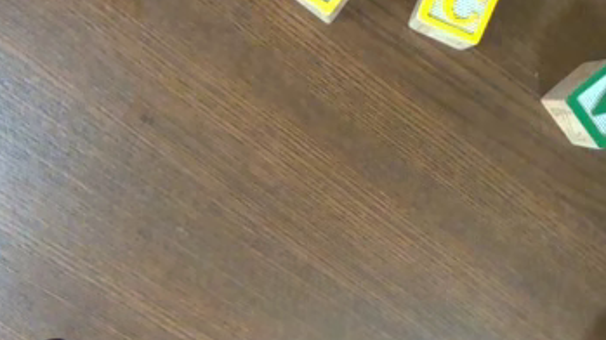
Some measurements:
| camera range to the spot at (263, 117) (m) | 0.279 |
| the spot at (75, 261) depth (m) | 0.294 |
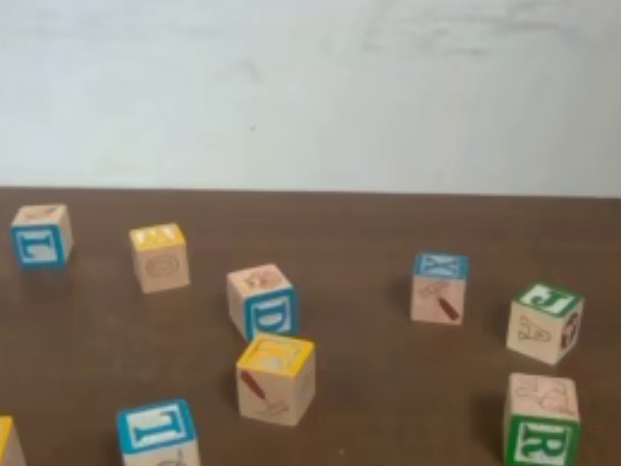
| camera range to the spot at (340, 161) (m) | 0.625 |
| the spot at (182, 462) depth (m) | 0.328 |
